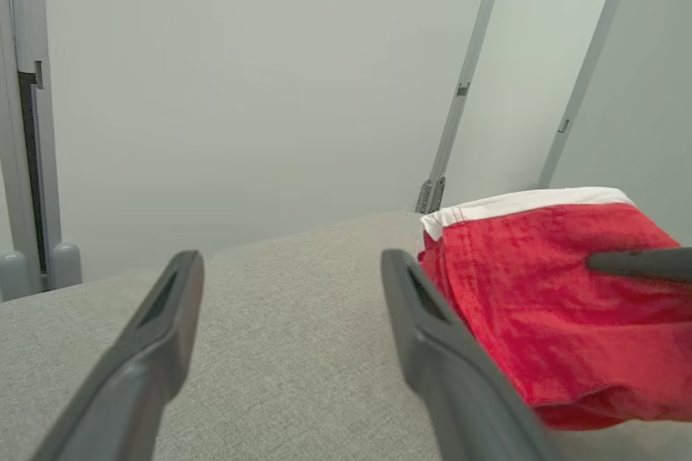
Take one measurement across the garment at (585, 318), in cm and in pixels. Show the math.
Actual size ≈ 15.3 cm
Opposite edges: (576, 188), (593, 429)
Size in the image = √((593 − 576)² + (429 − 188)²) = 242 px
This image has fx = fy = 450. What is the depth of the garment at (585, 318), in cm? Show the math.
Distance from the camera = focal length × actual size ÷ size in the image = 450 × 15.3 ÷ 242 = 28.5 cm
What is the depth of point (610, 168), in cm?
105.0
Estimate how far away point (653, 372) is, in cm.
23.7
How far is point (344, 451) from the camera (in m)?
0.257
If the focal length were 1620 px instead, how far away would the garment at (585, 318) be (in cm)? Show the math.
Distance from the camera = focal length × actual size ÷ size in the image = 1620 × 15.3 ÷ 242 = 102.4 cm
